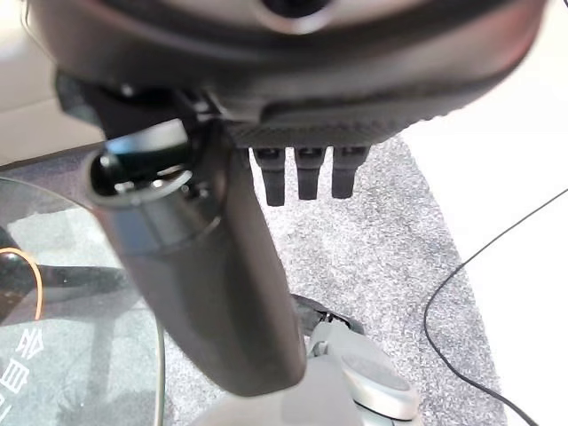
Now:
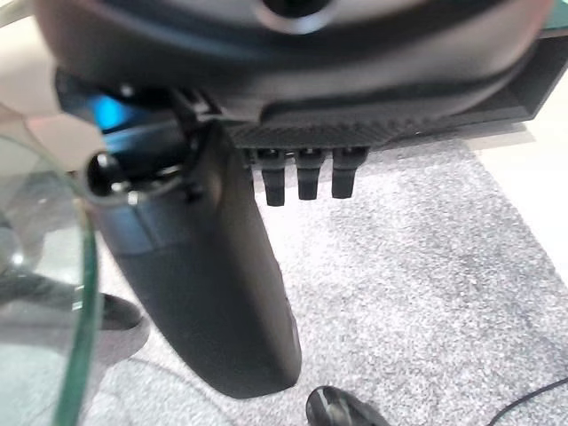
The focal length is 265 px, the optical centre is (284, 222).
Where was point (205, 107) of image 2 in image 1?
on the gripper
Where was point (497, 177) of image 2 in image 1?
hidden
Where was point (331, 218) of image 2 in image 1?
hidden
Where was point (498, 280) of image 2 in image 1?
[386, 202]
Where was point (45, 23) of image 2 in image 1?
on the gripper
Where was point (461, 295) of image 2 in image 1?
[363, 217]
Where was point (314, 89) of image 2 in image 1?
on the gripper
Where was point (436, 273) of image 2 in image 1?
[346, 205]
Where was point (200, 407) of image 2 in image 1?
hidden
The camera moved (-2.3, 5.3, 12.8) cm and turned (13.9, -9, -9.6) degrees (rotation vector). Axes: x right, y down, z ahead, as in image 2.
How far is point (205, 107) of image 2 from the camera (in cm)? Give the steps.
In image 1: it moves with the camera, so can't triangulate
Depth ≈ 5.3 cm
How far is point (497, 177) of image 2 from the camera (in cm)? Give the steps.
In image 1: hidden, so can't triangulate
Depth ≈ 53.5 cm
